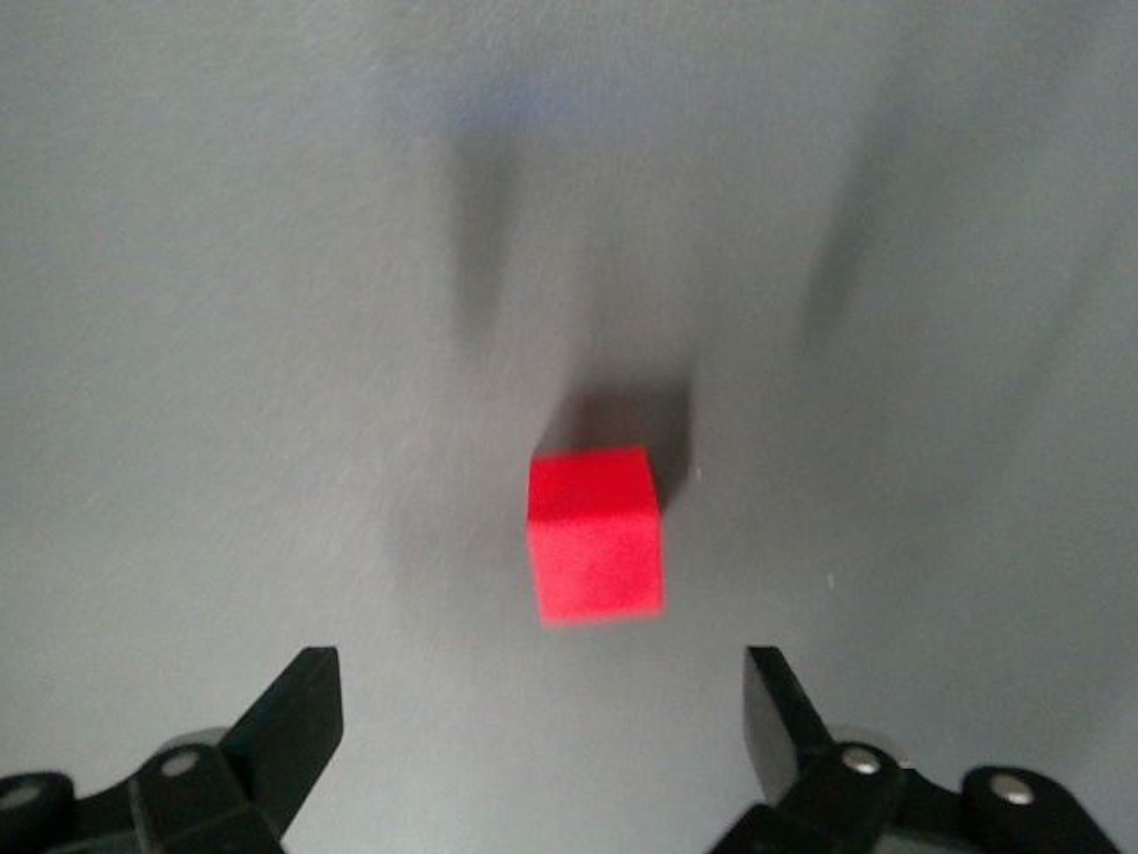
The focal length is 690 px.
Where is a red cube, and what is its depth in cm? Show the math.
Position in the image: (594, 511)
Endpoints: (586, 452), (601, 619)
Size in pixels = √((601 - 586)² + (619 - 452)²) = 168 px
True size ≈ 4.6 cm
Distance from the camera = focal length × true size / size in pixels = 690 × 4.6 / 168 = 18.9 cm
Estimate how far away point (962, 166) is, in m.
0.166
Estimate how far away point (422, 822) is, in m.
0.284
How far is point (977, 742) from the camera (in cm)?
26.6
